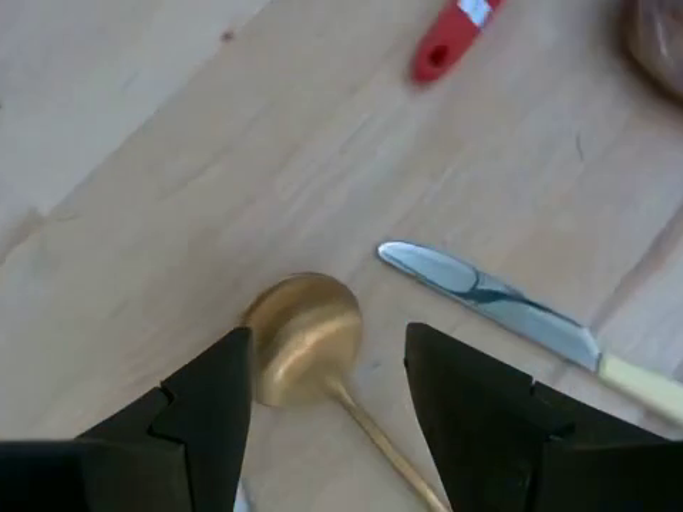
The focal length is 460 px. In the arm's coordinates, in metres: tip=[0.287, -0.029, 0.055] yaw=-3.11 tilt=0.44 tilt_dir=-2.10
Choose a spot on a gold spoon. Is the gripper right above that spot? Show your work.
Gold spoon: at (308, 339)
Spot straight below the gripper: (283, 321)
Gap right in the image ≈ 0.009 m
Gap up in the image ≈ -0.006 m
Image right, in the arm's axes = (cos(yaw), sin(yaw)) = (cos(-3.11), sin(-3.11)) = (-1.000, -0.032)
Image up, in the arm's axes = (-sin(yaw), cos(yaw)) = (0.032, -1.000)
Move = gap right · image right + gap up · image up = 0.009 · (-1.000, -0.032) + (-0.006) · (0.032, -1.000) = (-0.009, 0.006) m
New position = tip + move = (0.287, -0.029) + (-0.009, 0.006) = (0.278, -0.023) m
Length of the move = √((-0.009)² + 0.006²) = 0.011 m
Lined up (within 0.02 m)? 0.011 < 0.02, so yes
